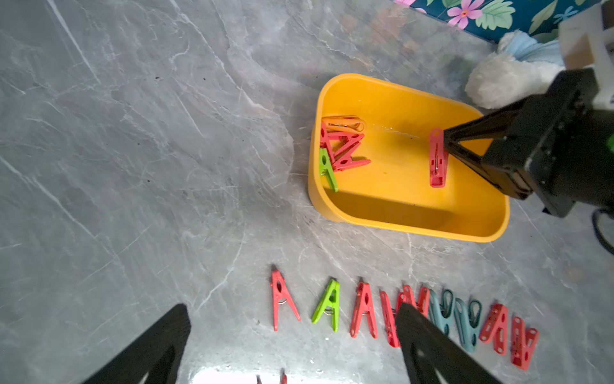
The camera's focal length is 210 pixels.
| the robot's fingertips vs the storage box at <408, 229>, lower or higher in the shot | Lower |
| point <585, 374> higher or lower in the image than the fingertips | Lower |
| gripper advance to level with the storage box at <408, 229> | 11.5 centimetres |
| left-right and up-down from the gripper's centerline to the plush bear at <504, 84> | Right 30.3 centimetres, then up 8.0 centimetres |
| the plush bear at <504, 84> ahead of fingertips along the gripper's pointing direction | 28.3 centimetres |
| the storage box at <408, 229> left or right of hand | Right |
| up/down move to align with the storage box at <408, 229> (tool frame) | Down 4.1 centimetres |
